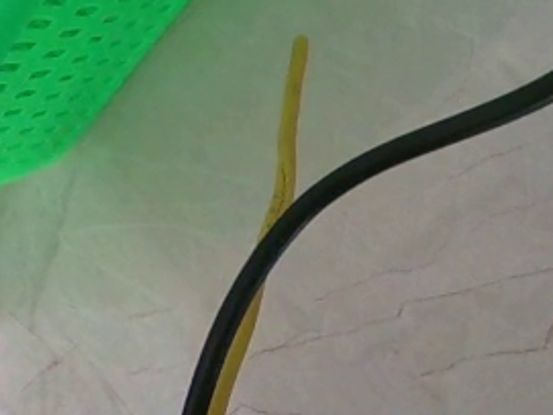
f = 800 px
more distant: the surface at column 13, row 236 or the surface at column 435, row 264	the surface at column 13, row 236
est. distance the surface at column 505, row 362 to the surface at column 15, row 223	18.1 cm
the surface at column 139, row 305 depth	25.5 cm
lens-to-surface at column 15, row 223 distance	28.9 cm
